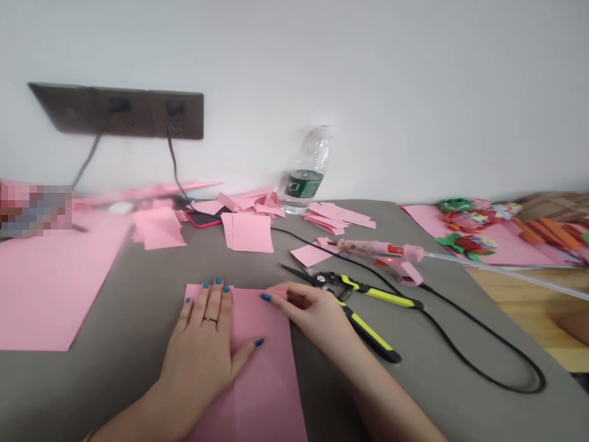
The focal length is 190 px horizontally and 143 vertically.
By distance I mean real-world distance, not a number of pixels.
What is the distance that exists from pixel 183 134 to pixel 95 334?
0.42 m

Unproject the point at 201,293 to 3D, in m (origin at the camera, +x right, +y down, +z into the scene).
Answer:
(-0.130, 0.144, 0.256)

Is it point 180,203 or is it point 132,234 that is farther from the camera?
point 180,203

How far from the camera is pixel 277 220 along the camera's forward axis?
43.1 cm

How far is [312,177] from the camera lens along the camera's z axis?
1.415ft

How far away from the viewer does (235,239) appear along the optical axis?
34.8cm

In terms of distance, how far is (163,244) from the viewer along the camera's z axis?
0.917ft

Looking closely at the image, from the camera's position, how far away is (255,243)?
0.36m

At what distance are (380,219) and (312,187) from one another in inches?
7.92

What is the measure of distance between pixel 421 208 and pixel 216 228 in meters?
0.53

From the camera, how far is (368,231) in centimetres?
48.1

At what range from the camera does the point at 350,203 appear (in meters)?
0.57

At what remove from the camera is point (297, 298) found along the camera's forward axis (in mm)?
295

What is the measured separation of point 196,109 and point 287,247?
345 mm

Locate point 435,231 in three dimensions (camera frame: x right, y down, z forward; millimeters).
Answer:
(280, 32, 565)

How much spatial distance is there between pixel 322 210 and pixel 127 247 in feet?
1.39

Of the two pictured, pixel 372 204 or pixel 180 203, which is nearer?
pixel 180 203

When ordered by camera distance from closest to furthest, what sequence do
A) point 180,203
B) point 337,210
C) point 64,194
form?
point 64,194 → point 180,203 → point 337,210

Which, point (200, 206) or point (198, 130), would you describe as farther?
point (200, 206)

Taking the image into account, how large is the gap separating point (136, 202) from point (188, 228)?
15.4 centimetres

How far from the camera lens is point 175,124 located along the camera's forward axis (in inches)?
10.62

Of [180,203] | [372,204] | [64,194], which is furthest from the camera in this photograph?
[372,204]

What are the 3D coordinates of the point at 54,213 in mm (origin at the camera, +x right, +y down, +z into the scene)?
(-419, -20, 216)
